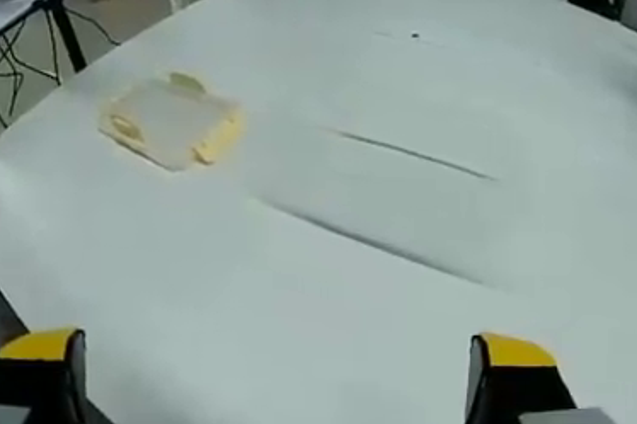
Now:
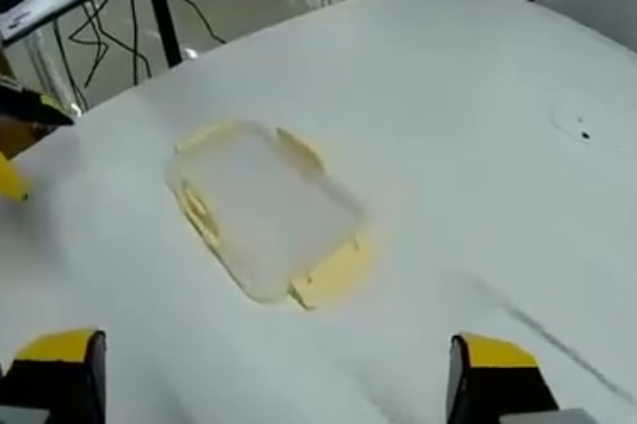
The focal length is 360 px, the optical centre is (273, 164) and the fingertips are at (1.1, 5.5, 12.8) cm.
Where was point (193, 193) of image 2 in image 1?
[120, 118]
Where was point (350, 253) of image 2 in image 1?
[228, 125]
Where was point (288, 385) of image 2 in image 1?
[204, 208]
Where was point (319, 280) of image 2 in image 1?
[211, 144]
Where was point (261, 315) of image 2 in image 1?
[177, 178]
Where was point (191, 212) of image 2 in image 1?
[120, 133]
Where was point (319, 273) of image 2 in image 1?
[210, 140]
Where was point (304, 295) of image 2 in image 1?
[204, 155]
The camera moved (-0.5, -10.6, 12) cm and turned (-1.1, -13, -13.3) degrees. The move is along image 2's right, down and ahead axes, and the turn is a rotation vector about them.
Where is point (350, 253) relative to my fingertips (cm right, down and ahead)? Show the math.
Same point in image 1: (228, 125)
Lens distortion: small
Without the rotation = (228, 125) rotated by (1.1, 13, 13.3) degrees = (320, 118)
Parallax in y = 118 − 253 = -135 px
Pixels from centre = 118 − 164 = -46 px
Depth = (focal length × move down − pixels from centre × move ahead) ÷ parallax = (360 × (-10.6) − (-46) × 12) ÷ (-135) = (-3816 − (-552)) ÷ (-135) = -3264 ÷ (-135) = 24.2 cm
Right of the camera ≈ 5.4 cm
Down from the camera ≈ 6.3 cm
From the fingertips = (right, down, depth) − fingertips = (5.4, 6.3, 24.2) − (1.1, 5.5, 12.8) = (4.3, 0.8, 11.4) cm
Would the fingertips close on that exact spot? no
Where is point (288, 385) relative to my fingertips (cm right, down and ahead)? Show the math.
Same point in image 1: (204, 208)
Lens distortion: too large to triangulate
Depth ≈ 18.3 cm
Right of the camera ≈ 0.9 cm
Down from the camera ≈ 13.1 cm
From the fingertips = (right, down, depth) − fingertips = (0.9, 13.1, 18.3) − (1.1, 5.5, 12.8) = (-0.2, 7.6, 5.5) cm
Would the fingertips close on that exact spot? no
